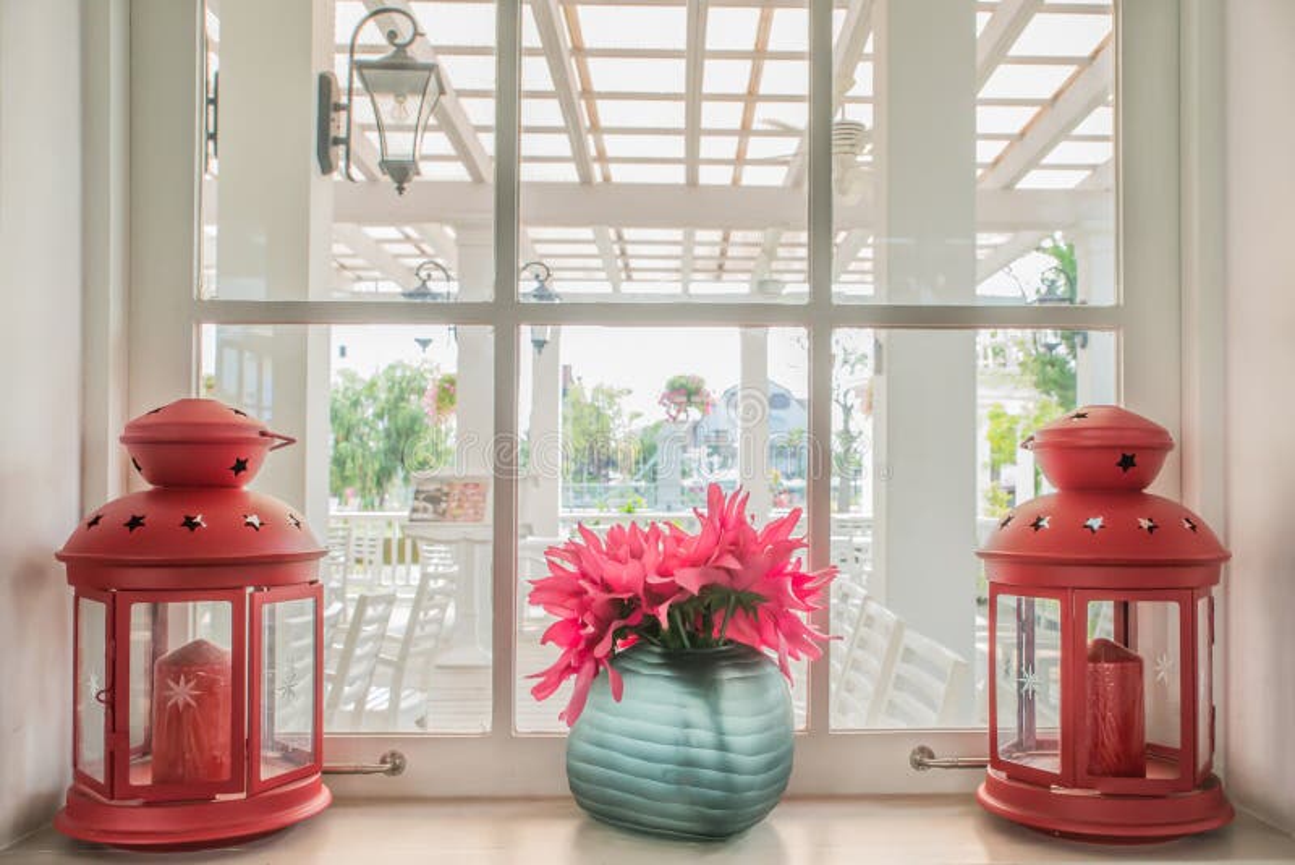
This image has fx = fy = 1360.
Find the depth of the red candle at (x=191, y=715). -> 33 inches
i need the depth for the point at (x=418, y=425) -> 39 inches
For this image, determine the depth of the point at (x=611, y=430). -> 39 inches
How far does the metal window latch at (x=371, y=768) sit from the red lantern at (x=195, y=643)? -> 7 inches
